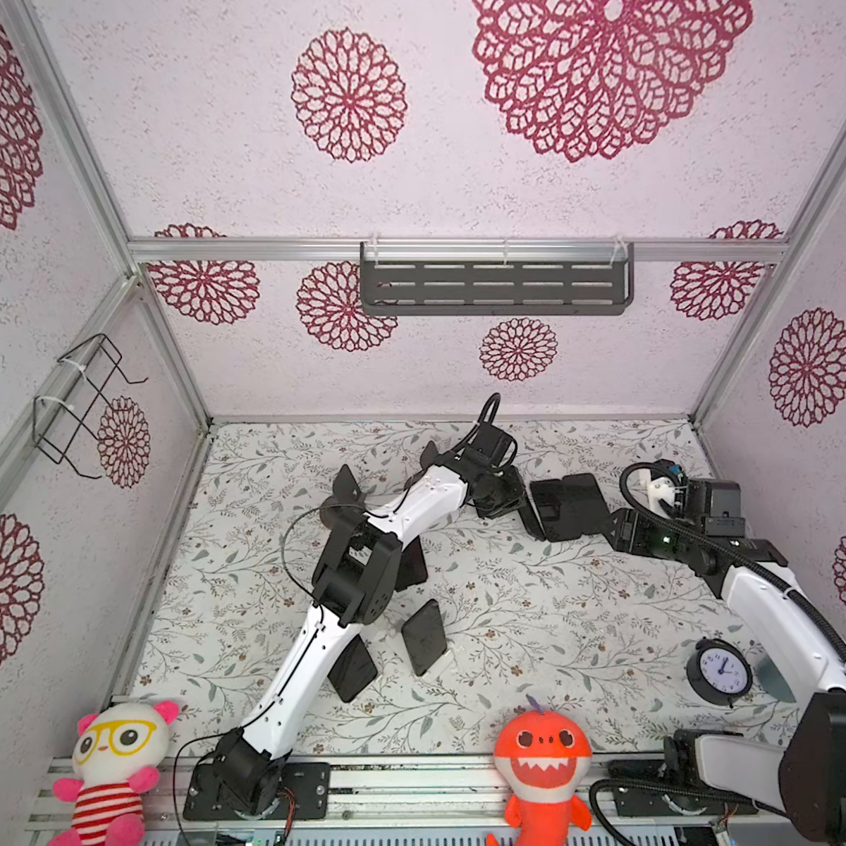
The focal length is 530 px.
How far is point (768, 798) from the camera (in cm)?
52.0
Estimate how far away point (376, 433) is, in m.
1.214
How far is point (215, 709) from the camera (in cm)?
82.8
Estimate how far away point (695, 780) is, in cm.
65.1
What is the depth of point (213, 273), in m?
0.998
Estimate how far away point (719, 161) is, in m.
0.854
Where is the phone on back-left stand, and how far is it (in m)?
(576, 498), 1.118 m
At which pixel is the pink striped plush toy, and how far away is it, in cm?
(117, 752), 72.2 cm
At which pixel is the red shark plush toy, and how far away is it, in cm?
(543, 760), 70.4 cm
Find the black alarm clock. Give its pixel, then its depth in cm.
(715, 670), 84.0 cm
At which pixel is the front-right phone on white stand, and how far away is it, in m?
(425, 639), 0.924 m
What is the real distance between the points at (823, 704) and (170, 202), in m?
1.104
